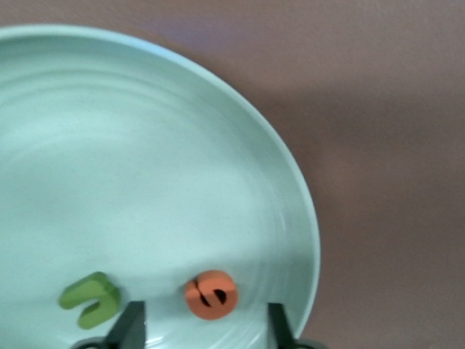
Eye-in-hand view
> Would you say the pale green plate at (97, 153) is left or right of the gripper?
left
